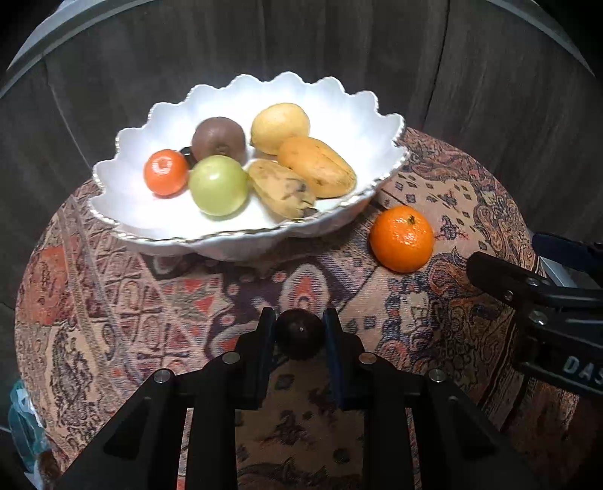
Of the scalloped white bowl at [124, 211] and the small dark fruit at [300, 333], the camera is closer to the small dark fruit.
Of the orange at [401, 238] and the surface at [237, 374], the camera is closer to the surface at [237, 374].
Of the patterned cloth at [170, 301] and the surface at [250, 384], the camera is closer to the surface at [250, 384].
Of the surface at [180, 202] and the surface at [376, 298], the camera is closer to the surface at [376, 298].
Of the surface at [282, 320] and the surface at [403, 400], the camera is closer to the surface at [403, 400].
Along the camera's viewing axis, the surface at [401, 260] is 5.6 in out.
